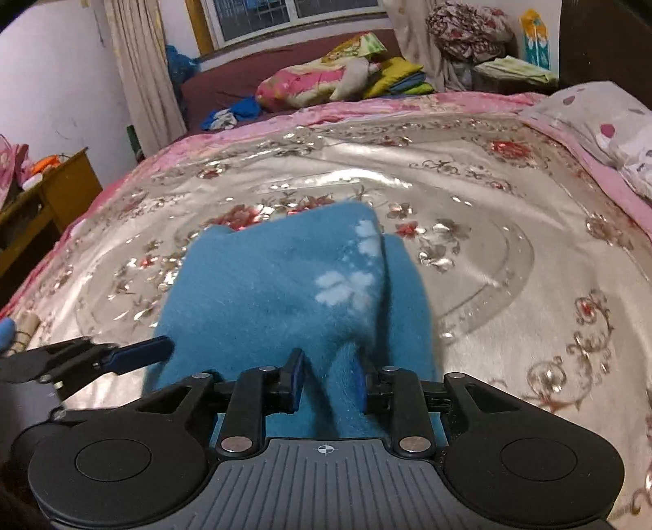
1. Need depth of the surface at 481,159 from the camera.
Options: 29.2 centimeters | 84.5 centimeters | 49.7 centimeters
49.7 centimeters
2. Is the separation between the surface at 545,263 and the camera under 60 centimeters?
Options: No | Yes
Yes
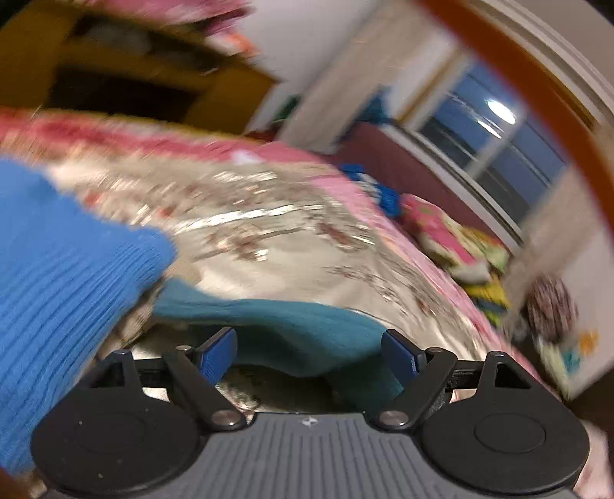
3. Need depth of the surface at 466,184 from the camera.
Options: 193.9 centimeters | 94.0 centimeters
193.9 centimeters
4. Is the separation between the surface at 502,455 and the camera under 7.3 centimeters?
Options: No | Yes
Yes
